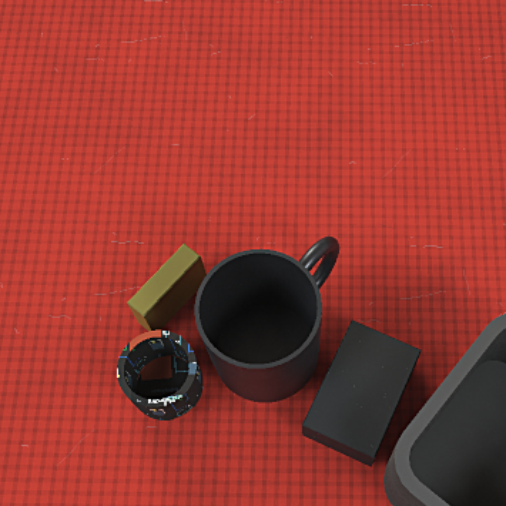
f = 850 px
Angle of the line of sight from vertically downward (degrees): 24
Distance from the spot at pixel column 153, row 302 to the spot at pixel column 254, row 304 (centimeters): 7.7
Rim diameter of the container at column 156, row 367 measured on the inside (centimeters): 4.2
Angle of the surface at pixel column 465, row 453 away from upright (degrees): 90
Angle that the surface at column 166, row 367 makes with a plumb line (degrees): 90
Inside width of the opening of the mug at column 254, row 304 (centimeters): 7.2
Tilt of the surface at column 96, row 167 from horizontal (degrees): 0
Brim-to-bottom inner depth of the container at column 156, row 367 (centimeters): 4.1
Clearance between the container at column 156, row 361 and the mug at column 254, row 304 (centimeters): 0.9
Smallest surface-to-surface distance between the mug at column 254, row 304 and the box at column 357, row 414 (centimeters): 1.1
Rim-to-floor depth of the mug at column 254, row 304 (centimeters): 8.9
